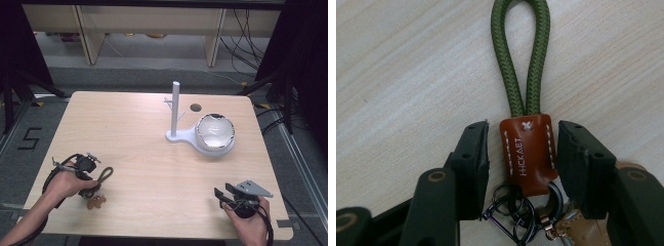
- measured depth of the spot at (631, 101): 12 cm.
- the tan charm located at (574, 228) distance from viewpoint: 11 cm.
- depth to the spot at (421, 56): 12 cm.
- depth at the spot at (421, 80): 12 cm.
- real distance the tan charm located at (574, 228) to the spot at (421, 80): 11 cm.
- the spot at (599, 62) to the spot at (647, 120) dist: 4 cm.
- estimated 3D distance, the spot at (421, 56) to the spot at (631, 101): 11 cm.
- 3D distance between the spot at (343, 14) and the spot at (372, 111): 5 cm.
